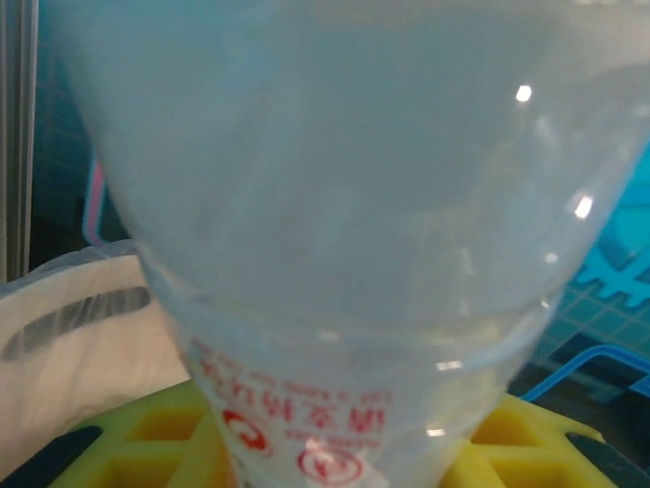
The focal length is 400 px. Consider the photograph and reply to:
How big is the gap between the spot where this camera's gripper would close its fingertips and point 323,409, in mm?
56

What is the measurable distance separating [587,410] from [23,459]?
2.097ft

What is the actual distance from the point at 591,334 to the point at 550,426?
0.49 meters

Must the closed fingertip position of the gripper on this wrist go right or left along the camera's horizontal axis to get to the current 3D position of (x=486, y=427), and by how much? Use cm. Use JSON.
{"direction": "right", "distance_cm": 2.8}

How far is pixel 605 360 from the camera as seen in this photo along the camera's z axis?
0.49 meters

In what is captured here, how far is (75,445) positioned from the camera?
0.06m

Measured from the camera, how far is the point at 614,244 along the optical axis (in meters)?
0.39

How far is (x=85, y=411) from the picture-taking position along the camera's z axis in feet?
0.99

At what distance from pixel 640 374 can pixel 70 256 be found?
24.84 inches

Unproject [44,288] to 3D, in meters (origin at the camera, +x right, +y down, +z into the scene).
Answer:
(-0.147, 0.023, 0.205)

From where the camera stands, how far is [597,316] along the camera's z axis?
1.469ft

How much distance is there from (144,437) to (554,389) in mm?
592

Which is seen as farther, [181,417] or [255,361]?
[181,417]

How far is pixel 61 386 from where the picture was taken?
0.853 ft

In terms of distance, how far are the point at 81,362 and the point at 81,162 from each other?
0.656 ft

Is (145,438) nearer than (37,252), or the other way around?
(145,438)

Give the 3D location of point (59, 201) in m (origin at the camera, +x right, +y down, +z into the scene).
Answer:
(-0.268, -0.042, 0.395)

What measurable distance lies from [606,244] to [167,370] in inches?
16.96

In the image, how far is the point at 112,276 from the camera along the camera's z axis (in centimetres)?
23.6

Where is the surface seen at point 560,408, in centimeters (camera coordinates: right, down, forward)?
(32.7, 22.9, 54.4)

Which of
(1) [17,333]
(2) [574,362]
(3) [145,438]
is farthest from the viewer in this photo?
(2) [574,362]

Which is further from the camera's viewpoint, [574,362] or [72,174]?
[574,362]

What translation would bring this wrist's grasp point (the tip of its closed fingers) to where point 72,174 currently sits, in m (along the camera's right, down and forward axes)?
(-0.244, -0.101, 0.284)

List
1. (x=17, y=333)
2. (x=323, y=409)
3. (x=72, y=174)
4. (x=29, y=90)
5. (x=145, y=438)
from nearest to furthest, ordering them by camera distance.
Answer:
(x=323, y=409), (x=145, y=438), (x=17, y=333), (x=29, y=90), (x=72, y=174)

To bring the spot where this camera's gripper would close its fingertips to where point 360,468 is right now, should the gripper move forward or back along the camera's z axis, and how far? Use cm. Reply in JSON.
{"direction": "back", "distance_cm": 5.2}

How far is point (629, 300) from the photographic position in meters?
0.43

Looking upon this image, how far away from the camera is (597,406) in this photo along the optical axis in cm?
53.8
